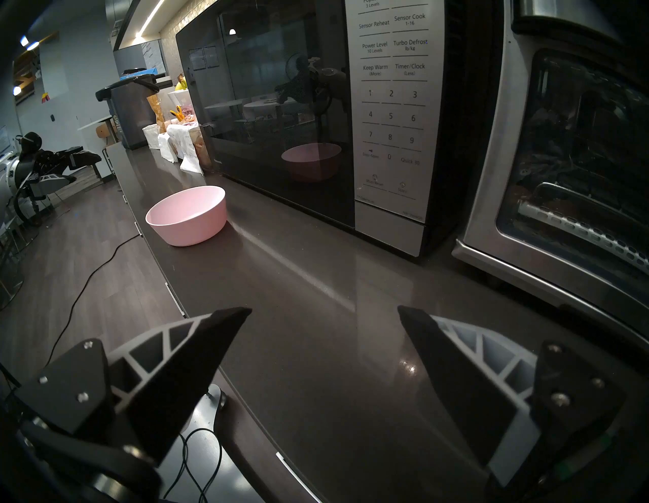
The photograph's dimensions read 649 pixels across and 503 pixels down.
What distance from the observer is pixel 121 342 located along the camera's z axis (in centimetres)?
122.9

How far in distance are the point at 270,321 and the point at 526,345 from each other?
0.223 meters

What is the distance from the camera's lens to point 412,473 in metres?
0.124

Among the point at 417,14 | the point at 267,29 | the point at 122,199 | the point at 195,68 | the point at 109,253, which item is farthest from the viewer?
the point at 122,199

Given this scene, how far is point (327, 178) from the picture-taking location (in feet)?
0.954

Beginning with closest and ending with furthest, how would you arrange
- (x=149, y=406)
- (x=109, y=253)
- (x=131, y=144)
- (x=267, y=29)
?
(x=149, y=406) → (x=267, y=29) → (x=131, y=144) → (x=109, y=253)

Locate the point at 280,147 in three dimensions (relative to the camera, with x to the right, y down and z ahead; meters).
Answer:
(-0.055, -0.135, 0.330)

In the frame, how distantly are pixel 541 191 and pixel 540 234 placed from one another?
0.032 m

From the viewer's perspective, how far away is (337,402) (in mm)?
166

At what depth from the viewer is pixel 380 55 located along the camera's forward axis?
0.174 meters

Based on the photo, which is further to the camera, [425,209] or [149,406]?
[425,209]

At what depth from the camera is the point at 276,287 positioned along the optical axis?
262 millimetres

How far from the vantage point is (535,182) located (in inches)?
5.63

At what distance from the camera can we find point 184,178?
587mm

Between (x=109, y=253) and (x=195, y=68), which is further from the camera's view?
(x=109, y=253)

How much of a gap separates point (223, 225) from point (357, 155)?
0.228m

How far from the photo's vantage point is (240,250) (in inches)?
12.63

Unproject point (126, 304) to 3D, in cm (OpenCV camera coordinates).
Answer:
(-128.2, 38.4, 146.6)

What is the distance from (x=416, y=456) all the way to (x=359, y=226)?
22.3 centimetres

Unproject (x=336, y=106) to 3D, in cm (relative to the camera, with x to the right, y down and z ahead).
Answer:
(1.5, -13.5, 23.0)

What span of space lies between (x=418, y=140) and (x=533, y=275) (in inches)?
5.48

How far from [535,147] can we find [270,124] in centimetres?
29.6

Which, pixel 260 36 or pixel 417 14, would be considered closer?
pixel 417 14
